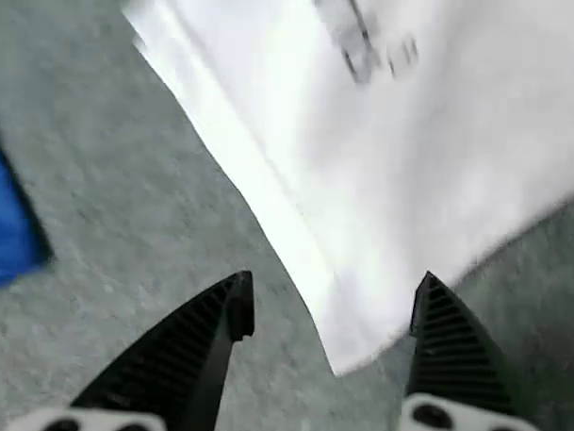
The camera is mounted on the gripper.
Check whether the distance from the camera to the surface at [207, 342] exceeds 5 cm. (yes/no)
Yes.
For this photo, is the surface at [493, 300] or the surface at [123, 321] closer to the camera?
surface at [493, 300]
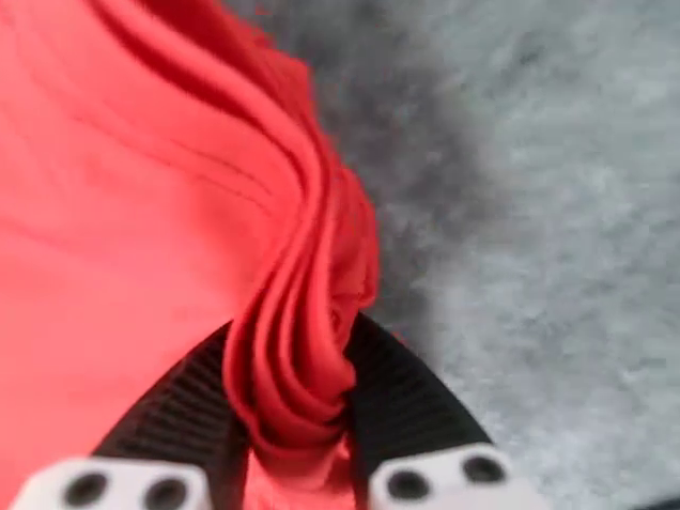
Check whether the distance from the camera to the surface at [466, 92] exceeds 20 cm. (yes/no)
No.
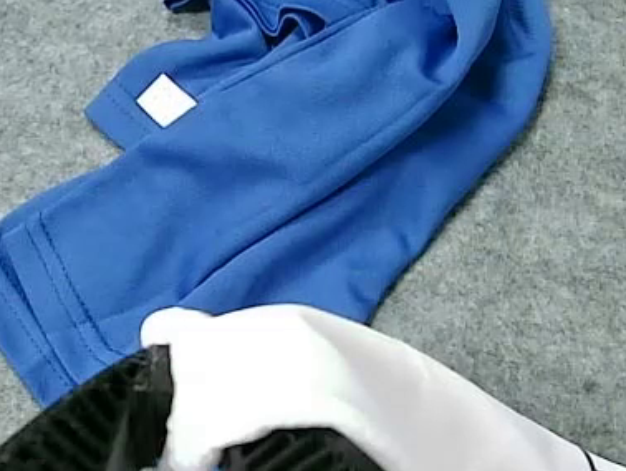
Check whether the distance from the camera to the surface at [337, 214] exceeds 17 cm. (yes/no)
Yes.
